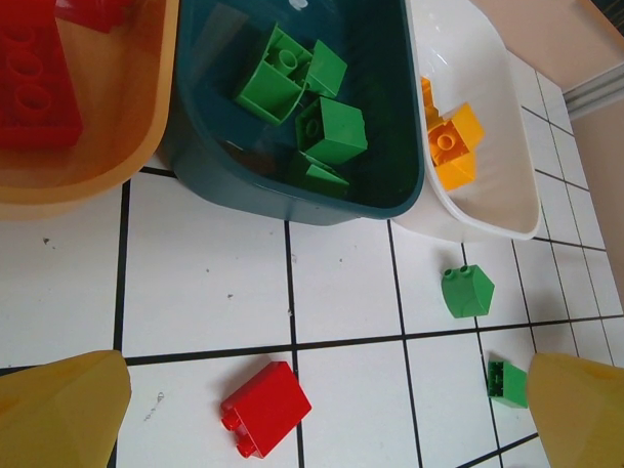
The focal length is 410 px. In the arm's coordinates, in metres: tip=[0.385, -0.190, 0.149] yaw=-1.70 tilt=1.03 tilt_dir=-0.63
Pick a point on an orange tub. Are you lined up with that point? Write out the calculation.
Orange tub: at (122, 69)
Where the gripper would land if it went straight down: (147, 380)
Offset right in the picture ≈ -0.042 m
Offset up in the picture ≈ 0.156 m
Picture right, in the arm's axes = (cos(yaw), sin(yaw)) = (cos(-1.70), sin(-1.70)) = (-0.129, -0.992)
Picture up, in the arm's axes = (-sin(yaw), cos(yaw)) = (0.992, -0.129)
Move = offset right * picture right + offset up * picture up = -0.042 * (-0.129, -0.992) + 0.156 * (0.992, -0.129) = (0.160, 0.022) m
New position = tip + move = (0.385, -0.190) + (0.160, 0.022) = (0.545, -0.168) m
Distance to move = sqrt(0.160^2 + 0.022^2) = 0.162 m
Lined up (within 0.02 m)? 0.162 >= 0.02, so no
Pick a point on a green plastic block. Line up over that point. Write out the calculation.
Green plastic block: at (468, 289)
Where the gripper would land if it went straight down: (147, 380)
Offset right in the picture ≈ 0.235 m
Offset up in the picture ≈ 0.072 m
Picture right, in the arm's axes = (cos(yaw), sin(yaw)) = (cos(-1.70), sin(-1.70)) = (-0.129, -0.992)
Picture up, in the arm's axes = (-sin(yaw), cos(yaw)) = (0.992, -0.129)
Move = offset right * picture right + offset up * picture up = 0.235 * (-0.129, -0.992) + 0.072 * (0.992, -0.129) = (0.041, -0.242) m
New position = tip + move = (0.385, -0.190) + (0.041, -0.242) = (0.426, -0.432) m
Distance to move = sqrt(0.041^2 + (-0.242)^2) = 0.245 m
Already lined up (within 0.02 m)? 0.245 >= 0.02, so no
